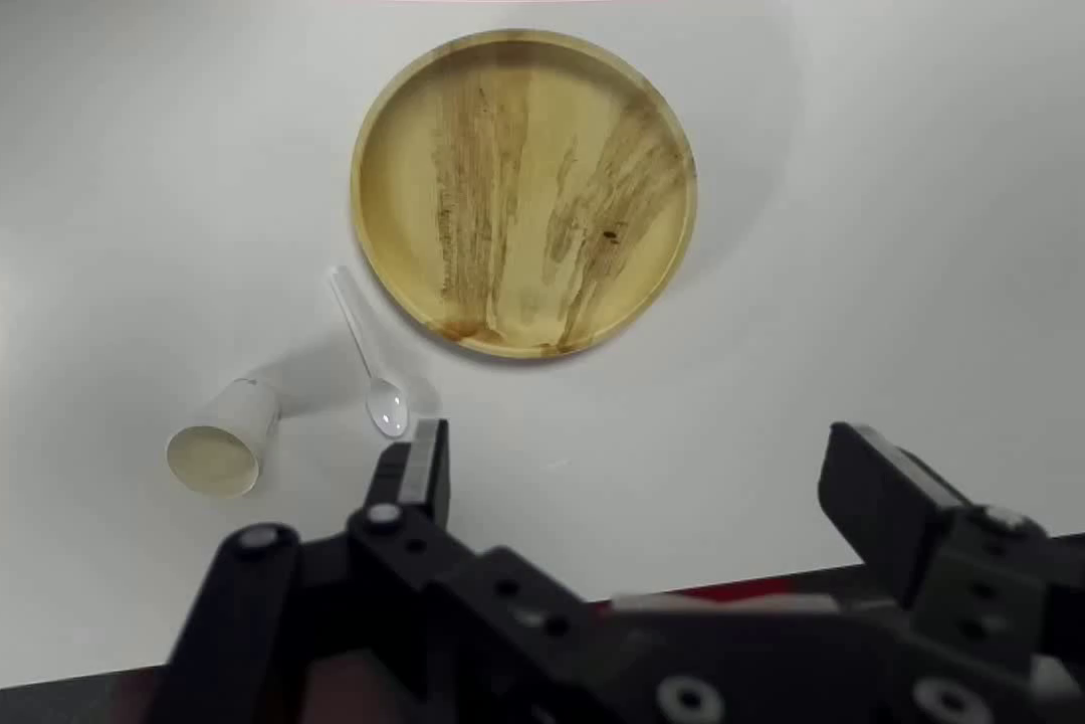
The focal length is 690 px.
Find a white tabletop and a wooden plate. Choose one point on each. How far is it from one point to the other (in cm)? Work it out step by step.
White tabletop: at (920, 231), depth ≈ 56.7 cm
Wooden plate: at (524, 193), depth ≈ 53.2 cm
Difference across the image ≈ 32.8 cm
Depth difference = 56.7 − 53.2 = 3.5 cm
Total distance = √(difference across the image² + depth difference²) = √(32.8² + 3.5²) = 33.0 cm
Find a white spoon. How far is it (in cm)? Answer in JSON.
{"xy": [372, 357], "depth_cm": 63.9}
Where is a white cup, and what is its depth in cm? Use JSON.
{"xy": [225, 426], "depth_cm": 56.3}
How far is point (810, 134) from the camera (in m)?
0.533
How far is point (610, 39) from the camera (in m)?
0.505
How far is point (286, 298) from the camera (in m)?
0.612
